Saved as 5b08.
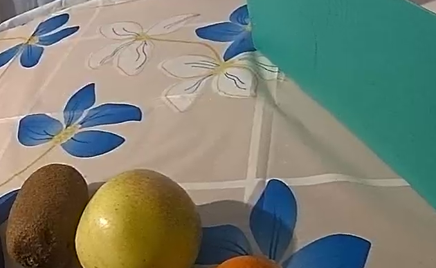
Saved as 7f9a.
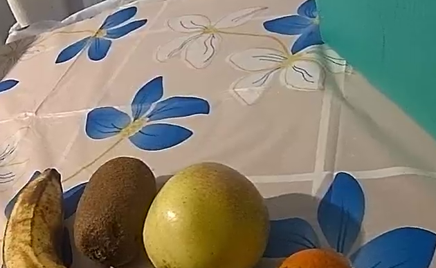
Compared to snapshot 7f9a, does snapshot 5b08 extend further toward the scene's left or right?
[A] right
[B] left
A
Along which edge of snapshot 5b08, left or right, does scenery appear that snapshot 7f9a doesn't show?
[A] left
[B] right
B
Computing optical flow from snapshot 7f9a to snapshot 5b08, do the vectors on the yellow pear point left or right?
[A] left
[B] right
A
